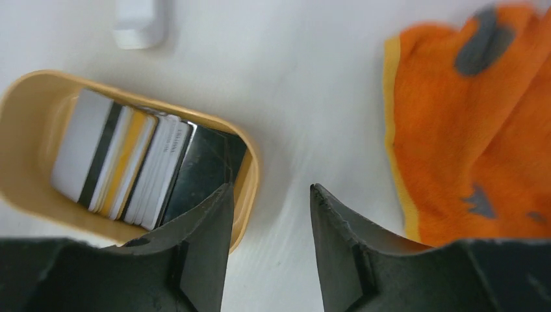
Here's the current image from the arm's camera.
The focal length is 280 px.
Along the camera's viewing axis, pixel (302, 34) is 0.214 m out.
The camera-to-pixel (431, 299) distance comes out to 0.041 m.
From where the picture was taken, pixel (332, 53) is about 0.212 m away.
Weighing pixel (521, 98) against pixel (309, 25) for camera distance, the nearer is pixel (521, 98).
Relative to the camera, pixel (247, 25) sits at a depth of 0.217 m.
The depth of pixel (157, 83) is 0.225 m.
